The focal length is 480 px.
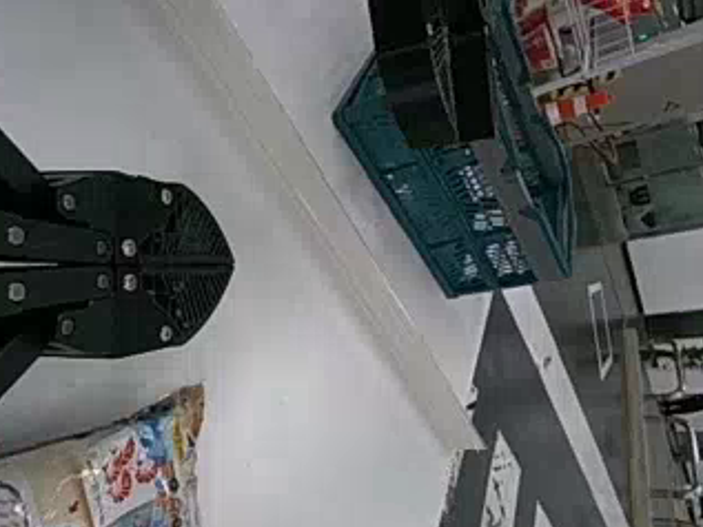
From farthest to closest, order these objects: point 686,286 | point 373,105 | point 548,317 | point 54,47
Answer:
1. point 686,286
2. point 548,317
3. point 373,105
4. point 54,47

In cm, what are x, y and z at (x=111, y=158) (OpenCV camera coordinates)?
(-14.4, -6.3, 29.5)

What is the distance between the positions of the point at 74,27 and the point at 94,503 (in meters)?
0.26

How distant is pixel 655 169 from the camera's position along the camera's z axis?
8.14 metres

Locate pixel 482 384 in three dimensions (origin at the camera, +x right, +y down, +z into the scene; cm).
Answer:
(70.4, 65.0, 255.4)

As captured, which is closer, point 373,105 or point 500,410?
point 373,105

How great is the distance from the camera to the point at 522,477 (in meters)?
2.78

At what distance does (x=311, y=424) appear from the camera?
1.293 feet

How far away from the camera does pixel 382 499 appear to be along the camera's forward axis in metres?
0.45

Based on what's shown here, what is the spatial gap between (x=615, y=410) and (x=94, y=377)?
259.72 inches

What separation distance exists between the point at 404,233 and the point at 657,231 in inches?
386.22

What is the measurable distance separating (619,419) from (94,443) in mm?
6882

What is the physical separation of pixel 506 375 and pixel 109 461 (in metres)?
2.91

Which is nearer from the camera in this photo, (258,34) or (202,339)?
(202,339)

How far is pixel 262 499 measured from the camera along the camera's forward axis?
340 millimetres

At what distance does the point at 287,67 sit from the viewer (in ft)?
1.50

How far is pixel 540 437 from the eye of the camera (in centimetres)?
318.3

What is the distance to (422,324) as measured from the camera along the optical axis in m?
0.58

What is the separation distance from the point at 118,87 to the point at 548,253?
44.1 centimetres

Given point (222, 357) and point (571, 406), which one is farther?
point (571, 406)

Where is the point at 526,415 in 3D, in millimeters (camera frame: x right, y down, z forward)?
(1127, 978, 3039)

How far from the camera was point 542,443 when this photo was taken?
3187 millimetres

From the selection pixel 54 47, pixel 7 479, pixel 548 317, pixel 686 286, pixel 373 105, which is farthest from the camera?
pixel 686 286
